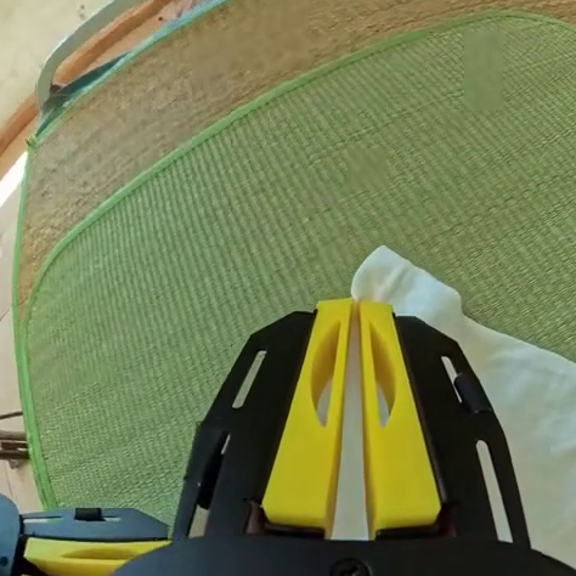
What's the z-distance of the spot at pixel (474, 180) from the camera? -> Looks like 20.6 centimeters.
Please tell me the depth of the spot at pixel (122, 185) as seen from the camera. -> Maybe 34.1 centimeters.
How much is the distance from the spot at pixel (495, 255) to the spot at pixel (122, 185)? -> Somewhere around 35.6 centimeters.
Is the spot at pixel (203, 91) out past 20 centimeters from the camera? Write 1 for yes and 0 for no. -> 1
